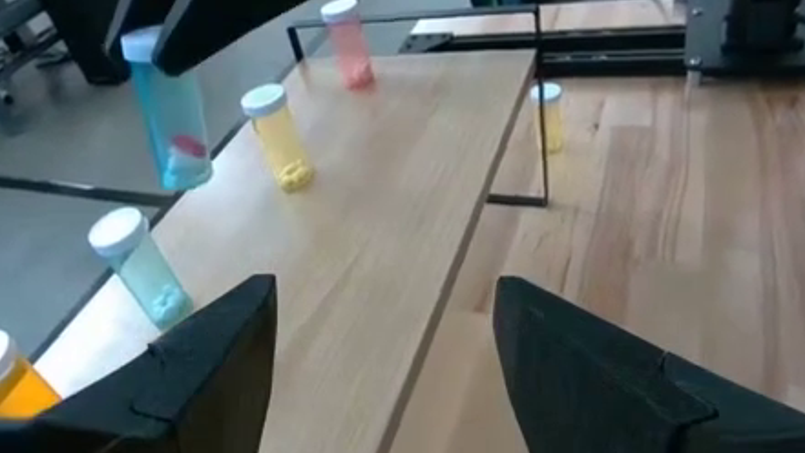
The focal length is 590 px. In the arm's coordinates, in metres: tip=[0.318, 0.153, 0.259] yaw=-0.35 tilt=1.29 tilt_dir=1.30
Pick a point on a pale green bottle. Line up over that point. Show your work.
Pale green bottle: pixel (146, 274)
Where the gripper would land: below the picture
Offset right in the picture ≈ -0.137 m
Offset up in the picture ≈ 0.135 m
Picture right, in the arm's axes = (cos(yaw), sin(yaw)) = (cos(-0.35), sin(-0.35)) = (0.939, -0.343)
Picture up, in the arm's axes = (-sin(yaw), cos(yaw)) = (0.343, 0.939)
Move = offset right × picture right + offset up × picture up = -0.137 × (0.939, -0.343) + 0.135 × (0.343, 0.939) = (-0.082, 0.174) m
New position = tip + move = (0.318, 0.153) + (-0.082, 0.174) = (0.236, 0.327) m
Distance to move = √((-0.082)² + 0.174²) = 0.192 m
Lined up before the move (within 0.02 m)? 0.192 ≥ 0.02, so no
